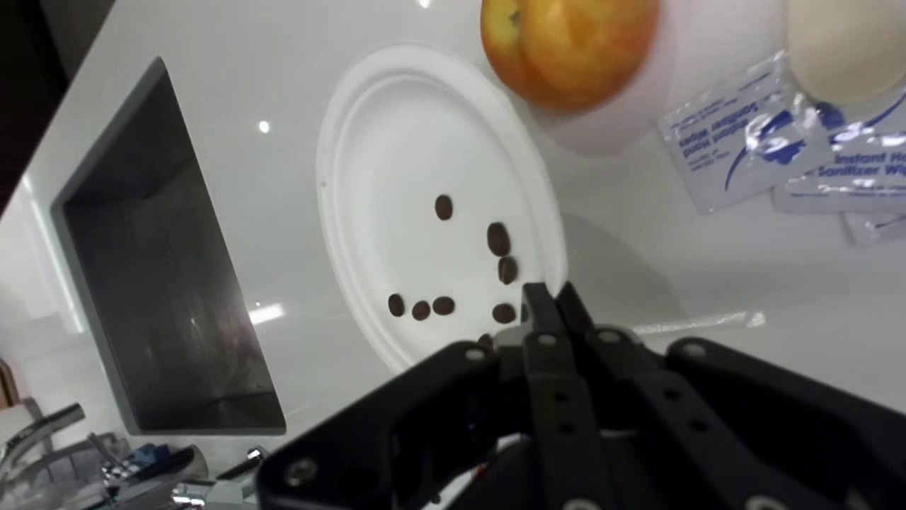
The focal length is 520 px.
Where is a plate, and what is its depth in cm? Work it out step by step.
Location: (404, 163)
Edge pixels: (372, 53), (485, 333)
Size in pixels = √((485 − 372)² + (333 − 53)²) = 302 px
Physical size ≈ 11.5 cm
Distance = focal length × physical size / size in pixels = 520 × 11.5 / 302 = 19.8 cm
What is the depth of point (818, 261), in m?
0.223
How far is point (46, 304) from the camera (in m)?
1.062
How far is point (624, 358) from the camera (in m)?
0.120
